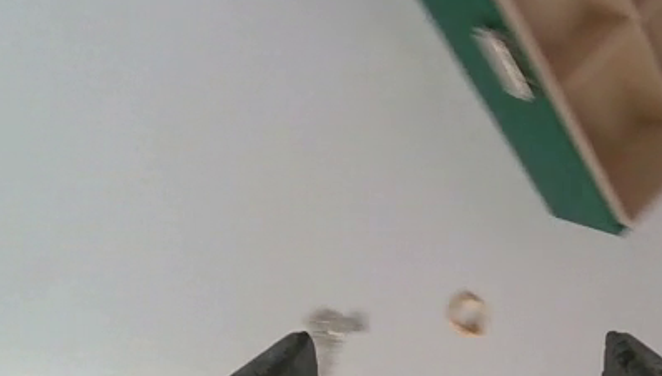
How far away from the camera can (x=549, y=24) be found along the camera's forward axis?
371 millimetres

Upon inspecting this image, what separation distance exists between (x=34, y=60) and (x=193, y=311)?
0.12 meters

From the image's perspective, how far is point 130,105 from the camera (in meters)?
0.32

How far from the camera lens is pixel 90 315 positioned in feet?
1.05

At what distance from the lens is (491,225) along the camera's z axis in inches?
15.44

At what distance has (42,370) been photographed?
1.041 ft

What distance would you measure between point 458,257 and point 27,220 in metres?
0.20

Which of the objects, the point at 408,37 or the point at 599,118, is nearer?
the point at 408,37

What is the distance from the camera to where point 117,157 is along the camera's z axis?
1.037 ft

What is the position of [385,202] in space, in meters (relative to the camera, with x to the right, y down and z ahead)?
(0.028, 0.007, 0.365)

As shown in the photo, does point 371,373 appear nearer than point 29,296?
No

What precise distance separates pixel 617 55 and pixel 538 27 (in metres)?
0.05

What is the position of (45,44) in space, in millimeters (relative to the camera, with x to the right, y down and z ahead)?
(-105, -53, 301)

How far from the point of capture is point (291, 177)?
34.5 centimetres

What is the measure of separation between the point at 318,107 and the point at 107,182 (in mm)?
97

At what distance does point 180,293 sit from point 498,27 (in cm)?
18.4

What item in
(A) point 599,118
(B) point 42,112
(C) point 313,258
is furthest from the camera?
(A) point 599,118

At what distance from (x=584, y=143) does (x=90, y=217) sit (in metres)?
0.22

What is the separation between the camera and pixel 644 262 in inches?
17.46

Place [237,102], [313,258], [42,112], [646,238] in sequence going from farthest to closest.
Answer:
1. [646,238]
2. [313,258]
3. [237,102]
4. [42,112]

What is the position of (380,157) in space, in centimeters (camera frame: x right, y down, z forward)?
(2.6, -1.5, 36.1)

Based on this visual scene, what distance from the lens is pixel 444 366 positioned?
39.5cm

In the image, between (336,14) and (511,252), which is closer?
(336,14)
